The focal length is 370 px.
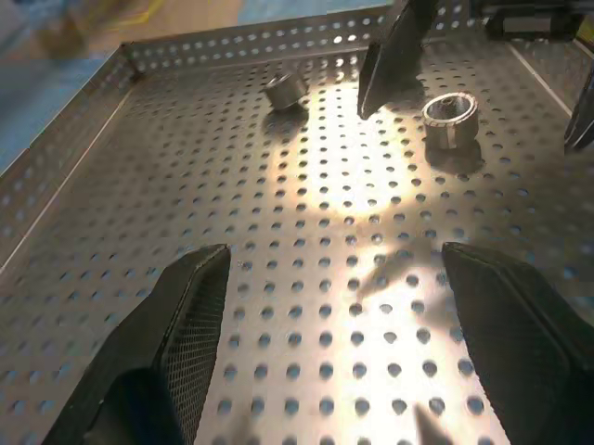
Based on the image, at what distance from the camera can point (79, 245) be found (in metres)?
0.238

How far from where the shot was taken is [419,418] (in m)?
0.139

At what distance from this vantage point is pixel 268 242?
0.214 metres

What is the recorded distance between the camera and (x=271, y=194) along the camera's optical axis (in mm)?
242

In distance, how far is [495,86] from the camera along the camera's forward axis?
28.2 centimetres

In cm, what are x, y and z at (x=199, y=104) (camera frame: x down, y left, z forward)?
(-11.6, 9.3, 34.1)

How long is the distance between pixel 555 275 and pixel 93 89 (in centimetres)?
39.5

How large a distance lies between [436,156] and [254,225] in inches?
5.05

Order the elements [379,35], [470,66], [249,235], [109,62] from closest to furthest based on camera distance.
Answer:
[379,35] → [249,235] → [470,66] → [109,62]

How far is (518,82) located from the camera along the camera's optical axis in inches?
11.07

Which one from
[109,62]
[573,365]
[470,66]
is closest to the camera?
[573,365]

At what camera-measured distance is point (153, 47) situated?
0.395 metres

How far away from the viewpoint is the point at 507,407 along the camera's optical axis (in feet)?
0.241

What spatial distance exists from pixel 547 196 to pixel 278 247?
0.155 metres

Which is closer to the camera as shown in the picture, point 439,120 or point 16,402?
point 16,402

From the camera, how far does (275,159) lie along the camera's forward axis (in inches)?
10.47

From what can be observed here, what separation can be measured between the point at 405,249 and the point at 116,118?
1.003 ft

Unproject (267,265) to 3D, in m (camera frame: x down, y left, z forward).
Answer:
(0.022, 0.016, 0.202)

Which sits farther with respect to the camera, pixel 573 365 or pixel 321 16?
pixel 321 16

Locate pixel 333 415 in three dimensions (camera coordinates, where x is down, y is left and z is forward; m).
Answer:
(0.077, -0.015, 0.146)

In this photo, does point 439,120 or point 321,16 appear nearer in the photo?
point 439,120

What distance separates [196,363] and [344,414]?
0.096m

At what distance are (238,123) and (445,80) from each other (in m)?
0.177
